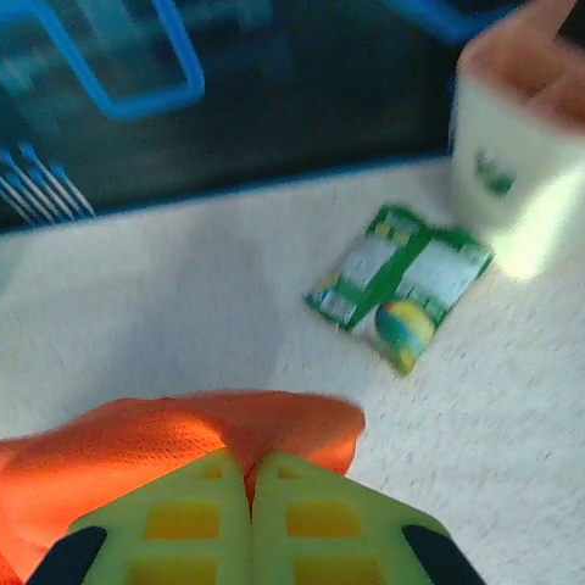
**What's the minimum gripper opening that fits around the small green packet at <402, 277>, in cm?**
Probably around 12.3 centimetres.

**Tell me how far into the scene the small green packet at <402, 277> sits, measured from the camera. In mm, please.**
Approximately 487 millimetres.

